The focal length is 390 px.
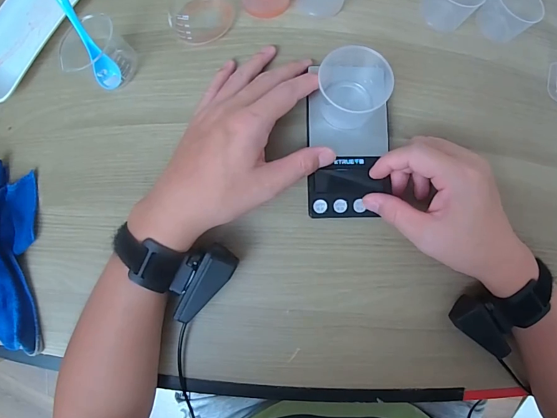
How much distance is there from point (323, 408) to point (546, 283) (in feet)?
0.87

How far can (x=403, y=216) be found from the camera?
29.0cm

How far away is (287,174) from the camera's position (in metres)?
0.30

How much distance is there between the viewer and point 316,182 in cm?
32.5

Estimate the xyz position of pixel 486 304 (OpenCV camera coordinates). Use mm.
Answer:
(178, 78, 288)

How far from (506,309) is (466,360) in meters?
0.08

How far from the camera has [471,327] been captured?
0.957ft

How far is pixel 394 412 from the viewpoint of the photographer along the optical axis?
0.38 metres

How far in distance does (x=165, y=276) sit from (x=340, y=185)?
161mm

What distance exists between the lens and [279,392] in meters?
0.34

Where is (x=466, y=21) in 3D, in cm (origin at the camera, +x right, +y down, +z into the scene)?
(18.6, -20.9, 33.7)

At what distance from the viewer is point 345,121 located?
0.32 m

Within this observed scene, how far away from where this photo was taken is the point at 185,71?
1.156ft

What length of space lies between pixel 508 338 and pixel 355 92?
0.884ft

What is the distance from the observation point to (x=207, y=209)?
0.916 feet

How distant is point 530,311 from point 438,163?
15.0 centimetres

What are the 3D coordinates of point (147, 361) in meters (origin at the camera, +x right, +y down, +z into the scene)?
(-0.120, 0.128, 0.305)
